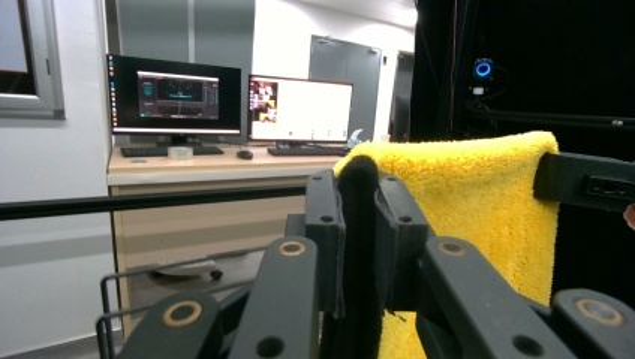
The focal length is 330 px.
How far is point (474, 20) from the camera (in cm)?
137.6
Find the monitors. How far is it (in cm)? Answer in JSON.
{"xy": [220, 103], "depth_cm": 169.3}
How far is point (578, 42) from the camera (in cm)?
117.7
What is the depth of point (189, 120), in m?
1.635
